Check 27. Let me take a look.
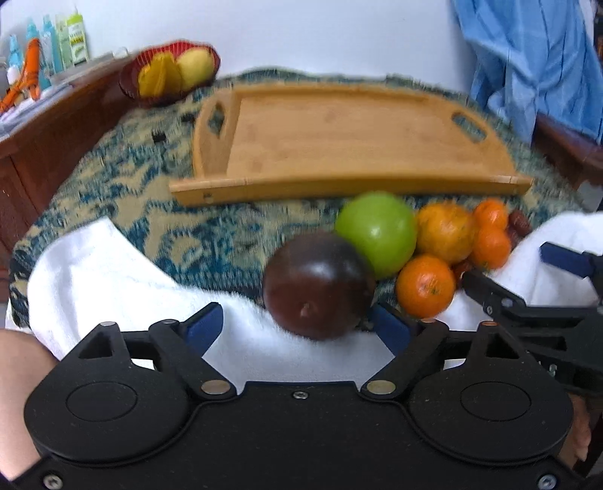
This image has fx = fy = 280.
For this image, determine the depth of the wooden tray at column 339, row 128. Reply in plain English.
About 12.4 inches.
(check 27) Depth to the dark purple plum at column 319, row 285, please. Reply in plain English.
It's 5.5 inches away.
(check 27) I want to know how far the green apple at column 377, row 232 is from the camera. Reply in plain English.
I'd estimate 6.5 inches.
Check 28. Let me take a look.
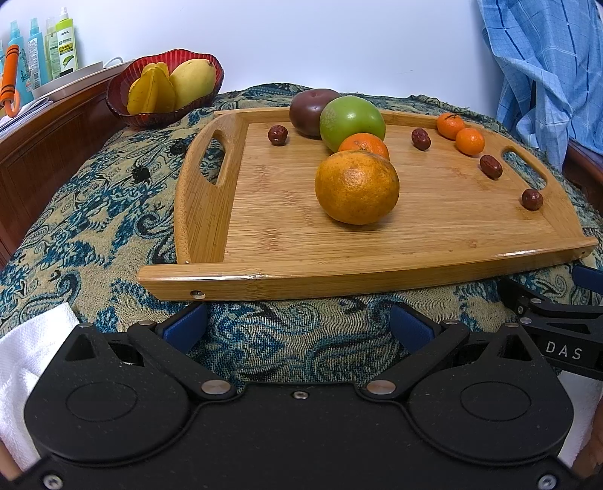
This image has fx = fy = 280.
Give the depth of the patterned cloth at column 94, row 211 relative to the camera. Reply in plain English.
8.5 inches.
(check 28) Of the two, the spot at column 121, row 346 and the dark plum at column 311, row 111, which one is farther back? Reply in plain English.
The dark plum at column 311, row 111 is the more distant one.
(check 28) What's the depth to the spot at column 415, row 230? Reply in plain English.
Depth: 7.2 inches.
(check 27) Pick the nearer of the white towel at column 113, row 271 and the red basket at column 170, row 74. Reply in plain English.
the white towel
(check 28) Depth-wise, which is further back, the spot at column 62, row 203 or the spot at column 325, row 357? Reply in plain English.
The farther one is the spot at column 62, row 203.
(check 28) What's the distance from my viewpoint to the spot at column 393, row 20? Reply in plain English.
19.6 inches.
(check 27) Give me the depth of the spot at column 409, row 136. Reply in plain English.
Around 12.3 inches.
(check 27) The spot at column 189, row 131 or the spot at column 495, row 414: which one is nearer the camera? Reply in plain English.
It looks like the spot at column 495, row 414 is nearer.
